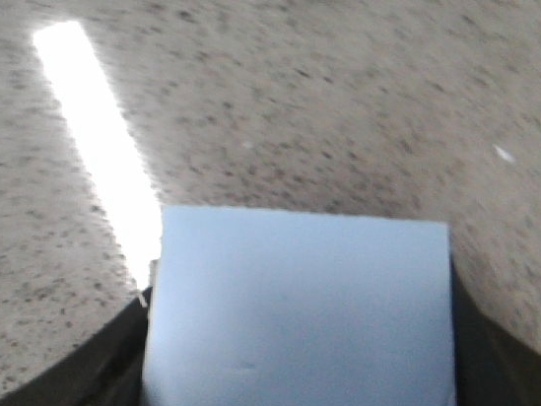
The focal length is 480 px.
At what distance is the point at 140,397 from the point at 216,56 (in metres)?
0.108

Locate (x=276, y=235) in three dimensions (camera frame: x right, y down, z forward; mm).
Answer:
(1, 6, 98)

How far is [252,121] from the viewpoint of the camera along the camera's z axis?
161 mm

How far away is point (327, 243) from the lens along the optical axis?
0.097 m

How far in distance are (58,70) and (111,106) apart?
0.020 metres

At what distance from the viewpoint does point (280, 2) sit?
16.1 centimetres

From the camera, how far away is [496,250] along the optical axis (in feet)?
0.555

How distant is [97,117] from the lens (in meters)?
0.156

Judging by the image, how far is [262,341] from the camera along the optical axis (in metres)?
0.093

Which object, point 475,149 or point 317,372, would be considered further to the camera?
point 475,149

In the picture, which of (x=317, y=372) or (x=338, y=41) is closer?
(x=317, y=372)

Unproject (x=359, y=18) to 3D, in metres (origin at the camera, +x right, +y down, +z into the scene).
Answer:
(0.030, -0.063, 0.164)

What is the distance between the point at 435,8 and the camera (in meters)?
0.167

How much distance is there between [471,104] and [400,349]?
0.108 meters

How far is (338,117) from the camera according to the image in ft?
0.537

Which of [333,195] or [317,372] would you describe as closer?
[317,372]

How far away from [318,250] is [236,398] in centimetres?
3.1

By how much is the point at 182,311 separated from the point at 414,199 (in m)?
0.101

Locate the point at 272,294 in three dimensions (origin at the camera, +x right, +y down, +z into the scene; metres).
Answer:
(0.000, 0.018, 0.095)

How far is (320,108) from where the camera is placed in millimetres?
163

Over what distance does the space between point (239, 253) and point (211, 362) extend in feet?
0.068
